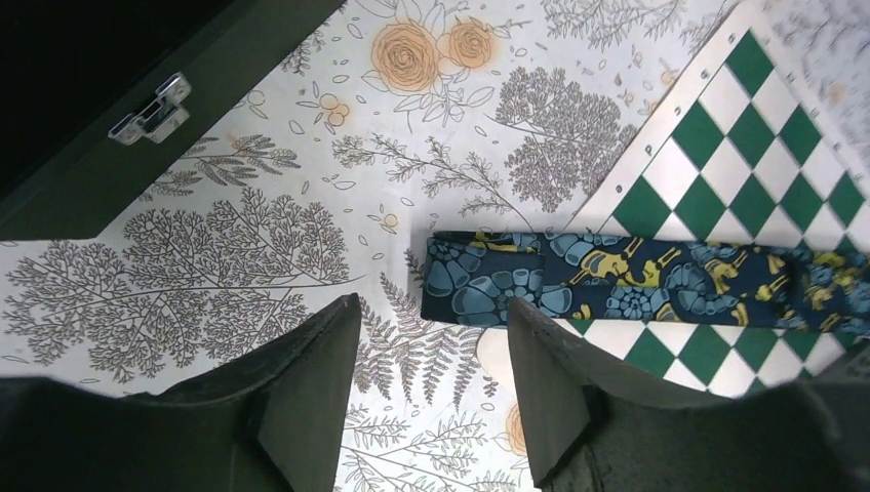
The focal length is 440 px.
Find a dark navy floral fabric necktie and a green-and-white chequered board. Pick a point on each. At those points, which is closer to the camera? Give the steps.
Dark navy floral fabric necktie: at (587, 276), depth ≈ 27.4 cm
Green-and-white chequered board: at (738, 171), depth ≈ 32.6 cm
Depths: 27.4 < 32.6
Answer: dark navy floral fabric necktie
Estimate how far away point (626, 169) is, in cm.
29.5
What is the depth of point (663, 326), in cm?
31.0
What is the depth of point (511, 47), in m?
0.268
